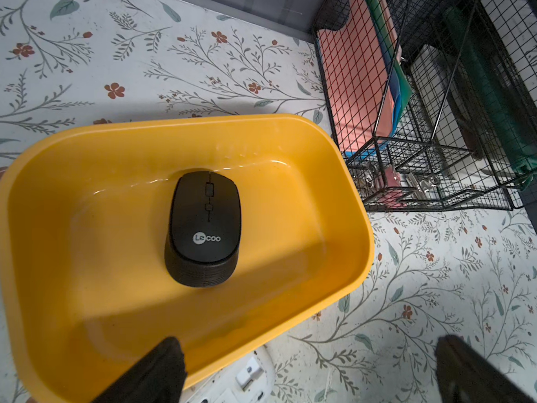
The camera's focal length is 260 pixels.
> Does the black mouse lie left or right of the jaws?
left
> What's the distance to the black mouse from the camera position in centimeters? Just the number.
20.6
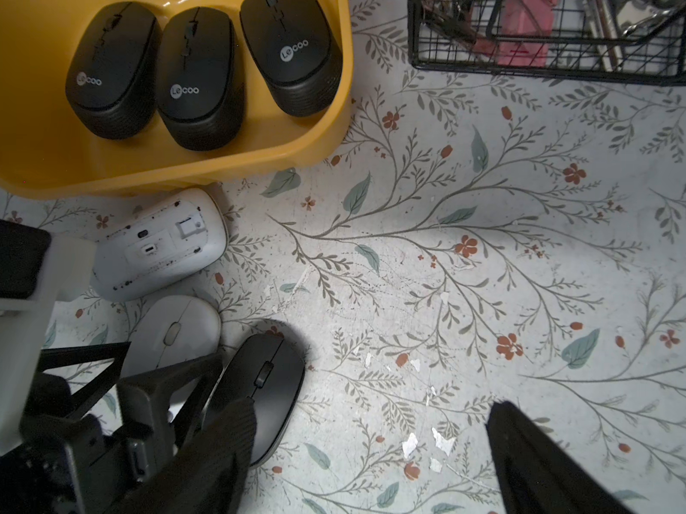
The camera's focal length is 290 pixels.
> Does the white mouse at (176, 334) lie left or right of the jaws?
left
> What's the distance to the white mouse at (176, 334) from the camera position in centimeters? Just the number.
21.4
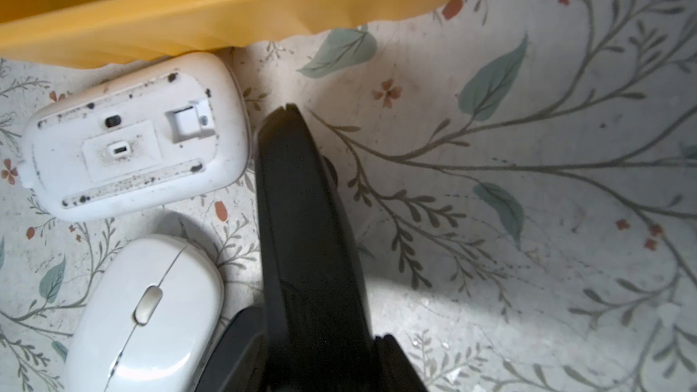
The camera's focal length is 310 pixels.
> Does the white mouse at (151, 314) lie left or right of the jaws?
left
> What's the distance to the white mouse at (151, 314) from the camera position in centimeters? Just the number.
13.5
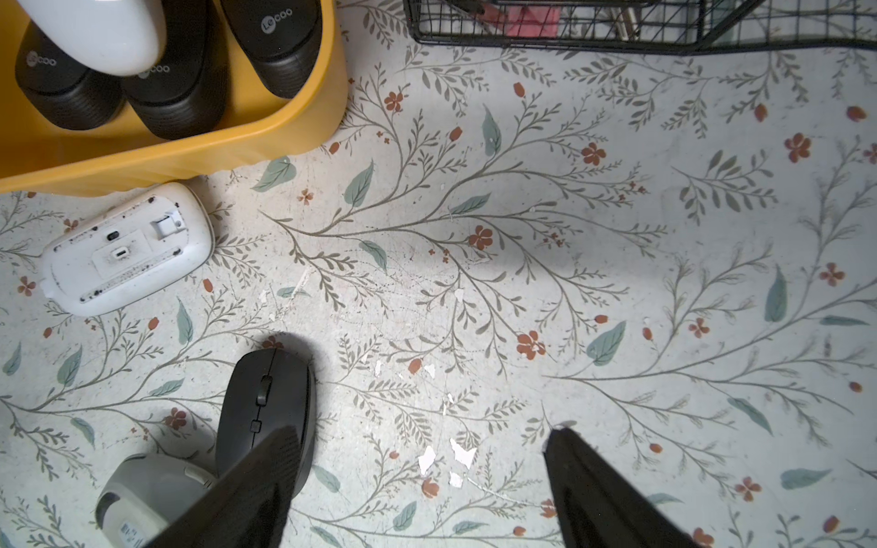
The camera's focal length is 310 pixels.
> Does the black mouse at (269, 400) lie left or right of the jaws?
left
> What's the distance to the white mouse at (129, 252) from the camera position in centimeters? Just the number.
20.0
